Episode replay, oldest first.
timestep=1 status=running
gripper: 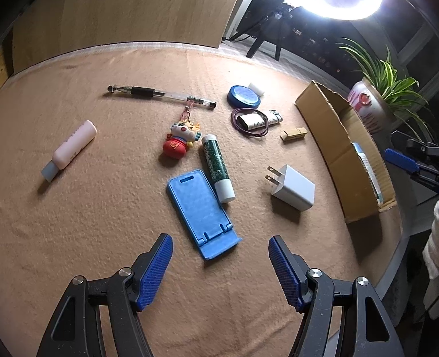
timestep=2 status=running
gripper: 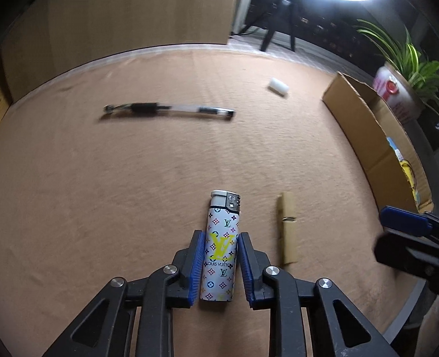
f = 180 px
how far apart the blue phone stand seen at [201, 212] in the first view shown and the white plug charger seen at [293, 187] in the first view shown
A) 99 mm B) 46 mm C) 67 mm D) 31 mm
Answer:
A)
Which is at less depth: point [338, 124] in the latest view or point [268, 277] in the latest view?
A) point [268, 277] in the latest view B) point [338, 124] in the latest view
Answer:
A)
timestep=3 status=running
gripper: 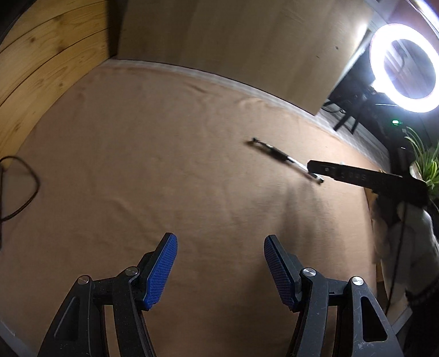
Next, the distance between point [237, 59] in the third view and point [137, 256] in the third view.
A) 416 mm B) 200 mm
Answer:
A)
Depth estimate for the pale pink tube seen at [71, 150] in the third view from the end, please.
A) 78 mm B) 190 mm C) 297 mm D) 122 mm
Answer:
D)
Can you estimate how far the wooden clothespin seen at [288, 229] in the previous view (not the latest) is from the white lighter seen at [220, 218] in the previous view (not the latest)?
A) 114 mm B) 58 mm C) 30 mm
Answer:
B)
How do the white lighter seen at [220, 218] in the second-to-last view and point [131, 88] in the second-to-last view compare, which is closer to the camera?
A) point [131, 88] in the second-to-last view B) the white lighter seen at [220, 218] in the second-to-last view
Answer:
B)
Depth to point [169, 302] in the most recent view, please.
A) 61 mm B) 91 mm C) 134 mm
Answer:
C)
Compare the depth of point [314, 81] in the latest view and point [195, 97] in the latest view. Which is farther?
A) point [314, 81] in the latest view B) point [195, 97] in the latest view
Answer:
A)
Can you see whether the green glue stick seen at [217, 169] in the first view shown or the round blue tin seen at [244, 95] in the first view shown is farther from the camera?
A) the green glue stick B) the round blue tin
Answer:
B)
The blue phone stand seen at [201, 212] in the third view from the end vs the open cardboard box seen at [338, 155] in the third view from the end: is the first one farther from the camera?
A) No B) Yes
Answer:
A)
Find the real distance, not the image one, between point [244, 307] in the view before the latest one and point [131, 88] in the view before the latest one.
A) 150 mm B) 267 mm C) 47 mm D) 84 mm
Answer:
B)
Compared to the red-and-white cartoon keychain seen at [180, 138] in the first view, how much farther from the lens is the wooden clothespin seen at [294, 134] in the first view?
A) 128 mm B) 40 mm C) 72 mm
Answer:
C)
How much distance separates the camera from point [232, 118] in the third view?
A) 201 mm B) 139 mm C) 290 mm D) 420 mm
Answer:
C)
